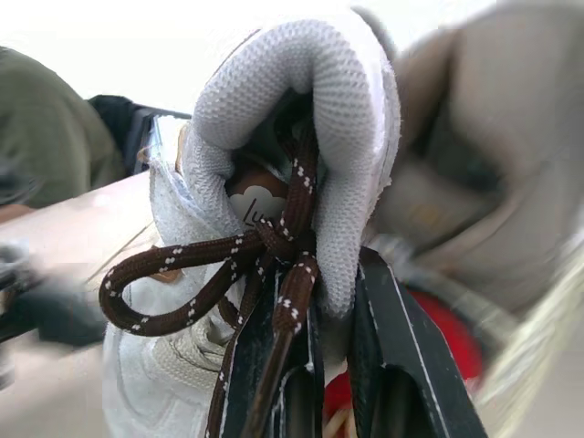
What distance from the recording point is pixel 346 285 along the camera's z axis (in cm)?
6.8

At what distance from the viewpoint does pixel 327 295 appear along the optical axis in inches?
2.69

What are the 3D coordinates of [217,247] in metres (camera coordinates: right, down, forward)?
(-0.015, 0.005, 0.073)

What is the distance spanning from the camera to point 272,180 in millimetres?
79

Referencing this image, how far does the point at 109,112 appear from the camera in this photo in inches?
33.98

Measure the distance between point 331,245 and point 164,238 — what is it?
49 millimetres

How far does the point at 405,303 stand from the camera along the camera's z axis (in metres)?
0.07

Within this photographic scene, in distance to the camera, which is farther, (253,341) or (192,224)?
(192,224)

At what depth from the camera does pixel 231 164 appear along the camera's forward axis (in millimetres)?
77

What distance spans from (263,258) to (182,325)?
2.5 centimetres

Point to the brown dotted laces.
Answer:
(227, 265)

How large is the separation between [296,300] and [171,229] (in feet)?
0.14

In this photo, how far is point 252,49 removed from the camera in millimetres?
61

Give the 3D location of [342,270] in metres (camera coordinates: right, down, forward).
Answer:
(0.009, 0.009, 0.067)

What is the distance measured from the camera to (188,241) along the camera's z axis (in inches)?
3.47
